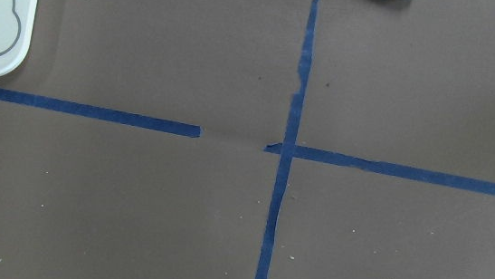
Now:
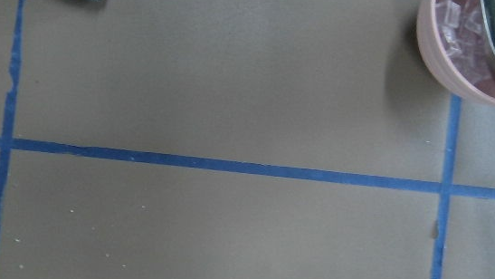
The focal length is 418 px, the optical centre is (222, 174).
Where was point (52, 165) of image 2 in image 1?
[337, 178]
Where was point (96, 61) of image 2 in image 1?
[394, 66]
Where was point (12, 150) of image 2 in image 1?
[293, 159]
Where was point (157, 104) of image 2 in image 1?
[459, 120]
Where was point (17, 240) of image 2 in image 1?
[292, 257]
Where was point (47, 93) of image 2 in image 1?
[338, 99]
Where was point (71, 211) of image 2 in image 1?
[353, 231]
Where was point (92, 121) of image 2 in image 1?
[385, 134]
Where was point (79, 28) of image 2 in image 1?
[379, 28]
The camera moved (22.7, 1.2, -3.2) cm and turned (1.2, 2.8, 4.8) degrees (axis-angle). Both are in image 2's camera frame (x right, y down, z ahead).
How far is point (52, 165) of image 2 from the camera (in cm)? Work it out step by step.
Match in image 1: (337, 178)
Lens distortion: small
With the camera's turn undone = (337, 178) rotated by (-1.2, -2.8, -4.8) degrees = (316, 178)
Shift in x = 316 - 52 = 264 px
Pixels from centre = 316 - 222 = 94 px
Depth = (focal length * move right - pixels from centre * move ahead) / shift = (418 * 22.7 - 94 * (-3.2)) / 264 = (9488.6 - (-300.8)) / 264 = 9789.4 / 264 = 37.1 cm
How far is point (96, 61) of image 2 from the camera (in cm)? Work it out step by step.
Match in image 1: (394, 66)
Lens distortion: small
With the camera's turn undone = (394, 66) rotated by (-1.2, -2.8, -4.8) degrees = (361, 64)
Shift in x = 361 - 96 = 265 px
Pixels from centre = 361 - 222 = 139 px
Depth = (focal length * move right - pixels from centre * move ahead) / shift = (418 * 22.7 - 139 * (-3.2)) / 265 = (9488.6 - (-444.8)) / 265 = 9933.4 / 265 = 37.5 cm
